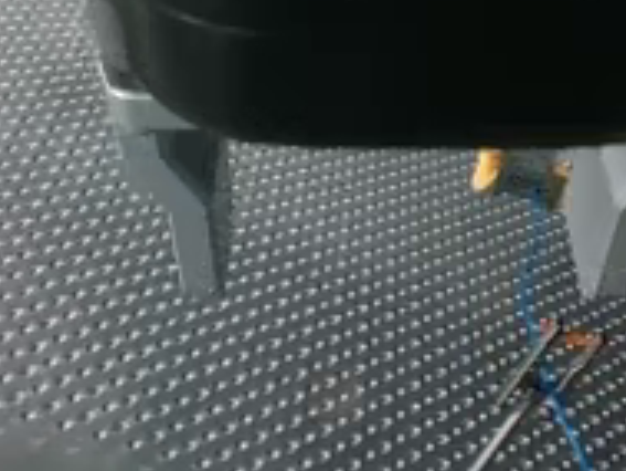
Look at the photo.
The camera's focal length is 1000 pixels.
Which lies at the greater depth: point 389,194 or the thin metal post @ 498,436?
point 389,194
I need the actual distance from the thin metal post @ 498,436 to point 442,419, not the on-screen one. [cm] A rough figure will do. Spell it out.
eleven centimetres
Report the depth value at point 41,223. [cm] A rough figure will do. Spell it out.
sixty-seven centimetres
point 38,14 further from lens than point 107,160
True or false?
true
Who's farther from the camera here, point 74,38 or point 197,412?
point 74,38
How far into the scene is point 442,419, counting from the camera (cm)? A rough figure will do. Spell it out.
sixty-seven centimetres
